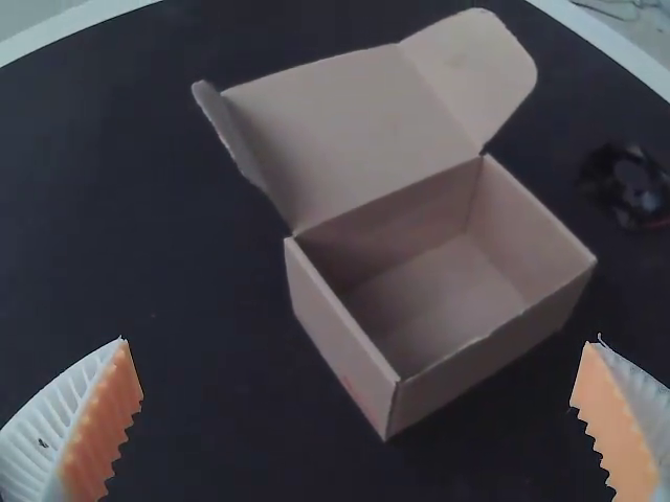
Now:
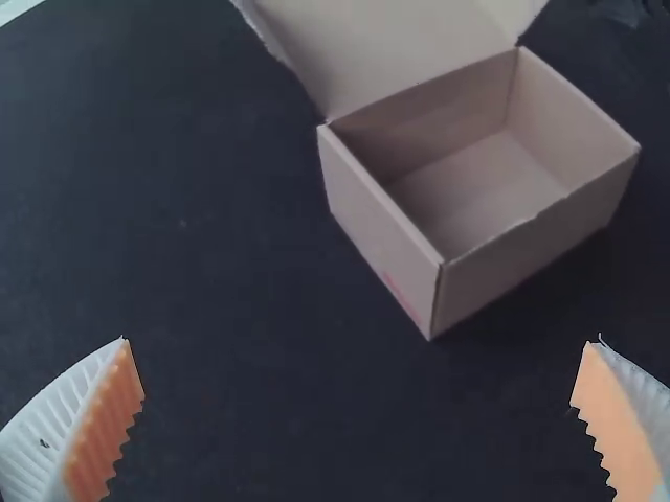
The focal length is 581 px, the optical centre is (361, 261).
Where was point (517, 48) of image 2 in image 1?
[482, 157]
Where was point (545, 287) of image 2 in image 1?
[498, 391]
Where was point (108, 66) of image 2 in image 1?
[82, 143]
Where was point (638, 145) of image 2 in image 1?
[594, 259]
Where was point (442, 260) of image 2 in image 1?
[398, 379]
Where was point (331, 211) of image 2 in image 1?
[294, 314]
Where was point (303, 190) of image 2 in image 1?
[268, 292]
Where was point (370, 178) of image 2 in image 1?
[333, 294]
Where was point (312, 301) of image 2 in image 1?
[275, 401]
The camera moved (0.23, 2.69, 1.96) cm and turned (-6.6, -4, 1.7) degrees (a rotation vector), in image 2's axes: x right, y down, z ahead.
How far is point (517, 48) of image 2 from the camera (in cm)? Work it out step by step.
Same point in image 1: (482, 157)
Lens distortion: too large to triangulate
Estimated depth ≈ 39.0 cm
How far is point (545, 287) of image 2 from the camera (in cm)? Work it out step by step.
Same point in image 1: (498, 391)
Lens distortion: too large to triangulate
Estimated depth ≈ 38.4 cm
